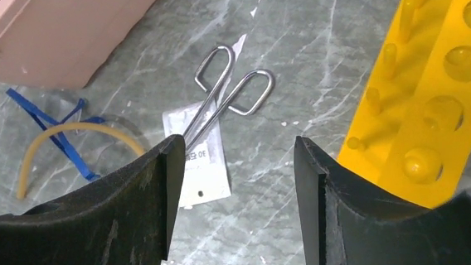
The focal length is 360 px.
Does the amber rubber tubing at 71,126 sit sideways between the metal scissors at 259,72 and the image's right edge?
no
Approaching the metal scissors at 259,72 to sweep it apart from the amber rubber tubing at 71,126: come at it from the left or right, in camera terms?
left
